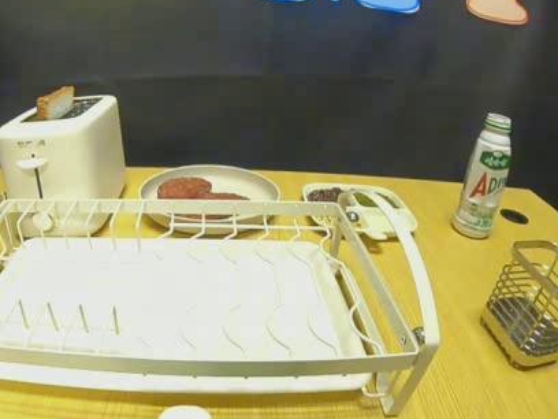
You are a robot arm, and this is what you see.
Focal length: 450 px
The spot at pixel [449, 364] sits thirty-seven centimetres from the camera.
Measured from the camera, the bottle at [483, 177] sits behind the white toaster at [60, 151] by fourteen centimetres.
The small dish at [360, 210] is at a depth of sixty-six centimetres.
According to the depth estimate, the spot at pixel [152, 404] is thirty centimetres from the camera.
